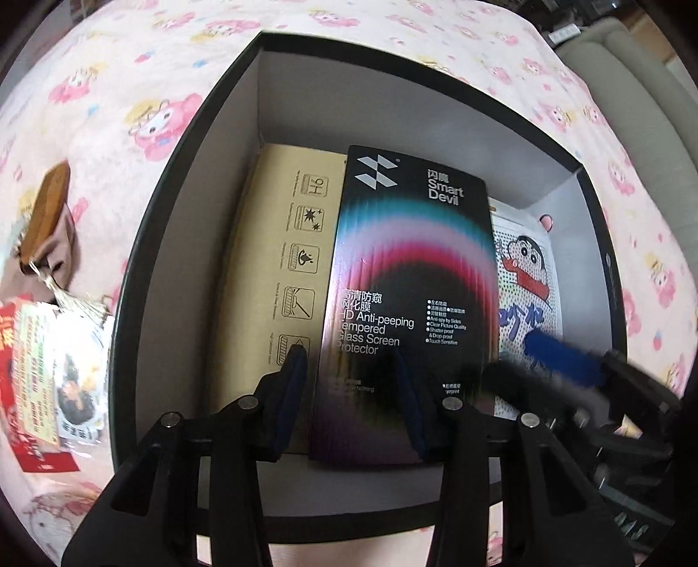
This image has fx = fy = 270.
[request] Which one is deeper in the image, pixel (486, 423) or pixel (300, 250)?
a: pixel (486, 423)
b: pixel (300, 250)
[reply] b
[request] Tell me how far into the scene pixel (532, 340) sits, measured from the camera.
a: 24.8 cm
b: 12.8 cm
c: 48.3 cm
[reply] b
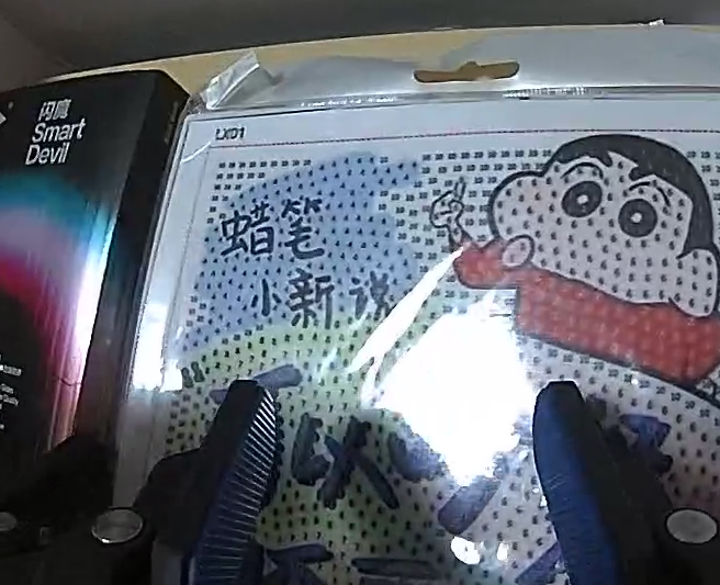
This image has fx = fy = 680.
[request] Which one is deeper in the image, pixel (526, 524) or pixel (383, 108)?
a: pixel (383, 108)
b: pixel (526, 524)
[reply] a
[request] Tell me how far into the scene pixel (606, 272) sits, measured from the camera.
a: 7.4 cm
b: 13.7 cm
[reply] b
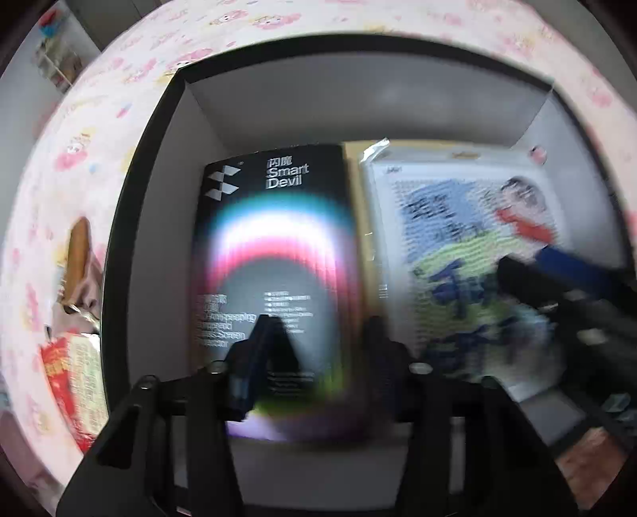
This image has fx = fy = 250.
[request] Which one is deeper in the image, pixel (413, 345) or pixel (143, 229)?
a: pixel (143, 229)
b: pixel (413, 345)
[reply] b
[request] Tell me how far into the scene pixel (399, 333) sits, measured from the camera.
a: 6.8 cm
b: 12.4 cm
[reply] b
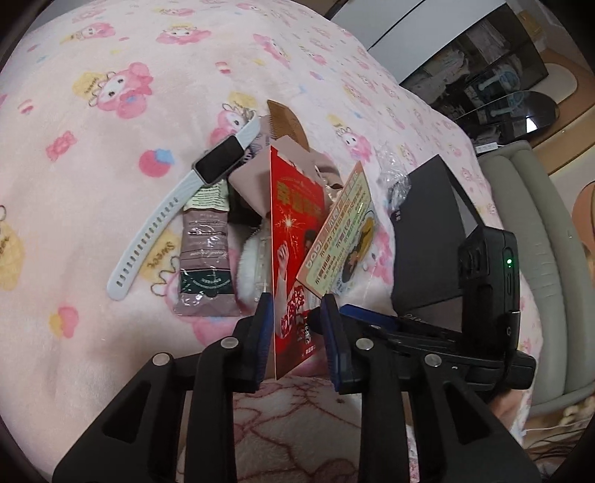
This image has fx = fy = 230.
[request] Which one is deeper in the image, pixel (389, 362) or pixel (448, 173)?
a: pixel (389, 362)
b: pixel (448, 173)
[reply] b
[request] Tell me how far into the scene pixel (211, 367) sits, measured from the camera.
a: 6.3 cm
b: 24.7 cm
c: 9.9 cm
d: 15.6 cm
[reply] a
